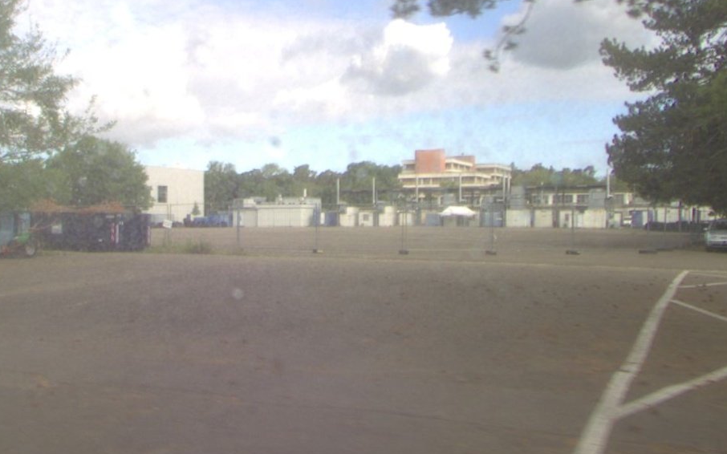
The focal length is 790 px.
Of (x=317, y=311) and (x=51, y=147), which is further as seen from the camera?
(x=51, y=147)

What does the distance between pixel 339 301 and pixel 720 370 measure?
553 cm

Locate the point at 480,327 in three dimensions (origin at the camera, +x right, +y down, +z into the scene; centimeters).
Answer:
(134, 117, 995)

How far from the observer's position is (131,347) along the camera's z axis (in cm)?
828

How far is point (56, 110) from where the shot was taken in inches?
875

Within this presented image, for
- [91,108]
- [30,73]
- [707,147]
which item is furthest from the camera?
[707,147]

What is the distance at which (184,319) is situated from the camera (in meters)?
10.2

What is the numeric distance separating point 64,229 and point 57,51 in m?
9.95

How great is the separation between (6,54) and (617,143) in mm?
33306

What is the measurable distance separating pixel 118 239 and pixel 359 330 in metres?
22.9

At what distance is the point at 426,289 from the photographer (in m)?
13.8

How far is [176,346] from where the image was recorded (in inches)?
334

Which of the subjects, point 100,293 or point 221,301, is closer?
point 221,301

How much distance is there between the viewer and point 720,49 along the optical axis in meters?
45.3

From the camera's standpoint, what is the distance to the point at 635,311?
1143 centimetres

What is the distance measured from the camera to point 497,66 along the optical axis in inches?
420

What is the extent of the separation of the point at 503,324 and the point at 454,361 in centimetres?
229

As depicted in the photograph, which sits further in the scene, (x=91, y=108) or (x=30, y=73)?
(x=91, y=108)

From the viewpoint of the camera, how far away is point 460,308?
11495mm

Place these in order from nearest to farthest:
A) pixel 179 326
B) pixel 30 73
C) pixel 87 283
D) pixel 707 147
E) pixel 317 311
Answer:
pixel 179 326, pixel 317 311, pixel 87 283, pixel 30 73, pixel 707 147

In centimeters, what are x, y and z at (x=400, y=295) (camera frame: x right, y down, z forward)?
(52, 104, 1281)

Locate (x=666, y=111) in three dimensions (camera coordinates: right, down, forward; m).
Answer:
(14.29, -5.42, 41.70)

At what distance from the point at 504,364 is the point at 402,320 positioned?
103 inches
